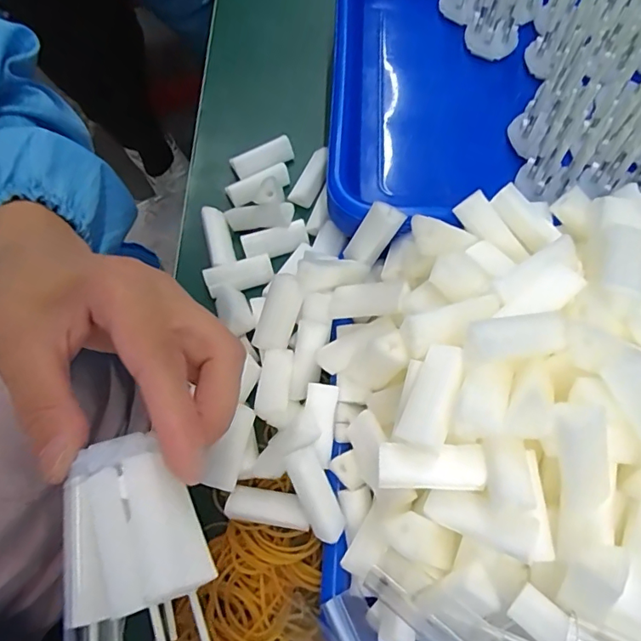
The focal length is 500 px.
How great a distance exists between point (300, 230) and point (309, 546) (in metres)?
0.200

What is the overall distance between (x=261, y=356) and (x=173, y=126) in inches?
45.85

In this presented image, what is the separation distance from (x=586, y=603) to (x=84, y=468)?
20.0 cm

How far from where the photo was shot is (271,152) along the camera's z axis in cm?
36.7

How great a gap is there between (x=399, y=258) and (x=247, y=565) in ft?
0.604

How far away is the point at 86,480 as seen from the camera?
0.550ft

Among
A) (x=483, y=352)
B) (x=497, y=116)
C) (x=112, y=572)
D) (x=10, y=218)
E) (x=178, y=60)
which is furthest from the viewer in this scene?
(x=178, y=60)

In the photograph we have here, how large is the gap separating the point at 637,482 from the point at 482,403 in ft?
0.238

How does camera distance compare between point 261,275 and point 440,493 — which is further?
point 261,275

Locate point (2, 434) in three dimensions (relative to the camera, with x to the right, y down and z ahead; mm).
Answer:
(-163, 59, 254)

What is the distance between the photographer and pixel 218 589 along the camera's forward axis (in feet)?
0.865

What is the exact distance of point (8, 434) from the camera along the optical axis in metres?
0.257

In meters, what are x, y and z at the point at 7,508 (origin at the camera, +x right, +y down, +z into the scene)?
(-0.167, 0.100, 0.264)

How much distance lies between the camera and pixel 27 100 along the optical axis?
32.9cm

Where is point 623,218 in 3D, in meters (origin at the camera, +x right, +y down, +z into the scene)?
(0.144, -0.049, 0.235)

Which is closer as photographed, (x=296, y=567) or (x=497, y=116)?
(x=296, y=567)

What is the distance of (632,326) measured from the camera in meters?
0.211

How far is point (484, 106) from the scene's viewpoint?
1.209 feet

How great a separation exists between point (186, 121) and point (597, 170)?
1.171 meters

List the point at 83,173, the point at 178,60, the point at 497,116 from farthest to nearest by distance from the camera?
the point at 178,60 → the point at 497,116 → the point at 83,173

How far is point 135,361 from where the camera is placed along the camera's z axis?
16.9cm

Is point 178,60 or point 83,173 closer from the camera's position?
point 83,173

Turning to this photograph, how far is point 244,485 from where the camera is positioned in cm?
28.2
